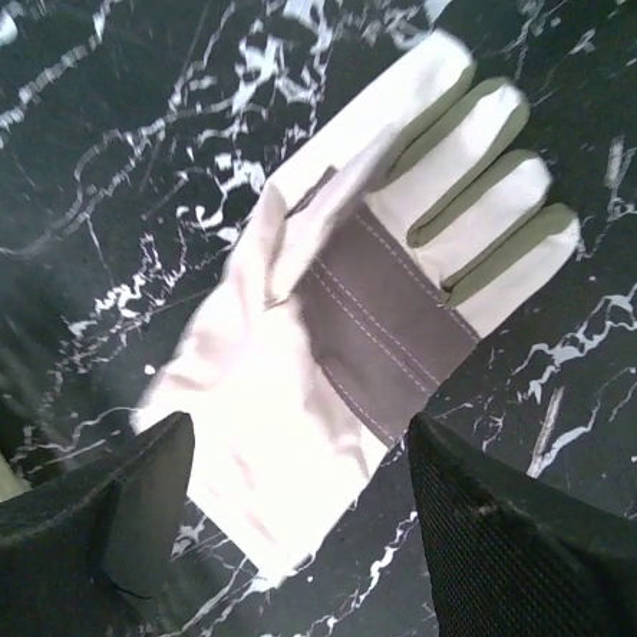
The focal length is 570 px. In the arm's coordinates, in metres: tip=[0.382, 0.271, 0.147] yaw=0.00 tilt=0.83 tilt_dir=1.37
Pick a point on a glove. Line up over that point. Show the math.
Glove: at (353, 297)
Where the gripper would land: (249, 377)
Error right in the picture ≈ 0.050 m
Error up in the picture ≈ 0.038 m
Picture right, in the arm's axes = (cos(yaw), sin(yaw)) = (cos(0.00), sin(0.00)) = (1.000, 0.000)
Picture up, in the arm's axes = (-sin(yaw), cos(yaw)) = (0.000, 1.000)
Move = error right × picture right + error up × picture up = 0.050 × (1.000, 0.000) + 0.038 × (0.000, 1.000) = (0.050, 0.038) m
Target = tip + move = (0.382, 0.271) + (0.050, 0.038) = (0.432, 0.309) m
Distance to move = √(0.050² + 0.038²) = 0.063 m
Lined up before moving (within 0.02 m)? 0.063 ≥ 0.02, so no
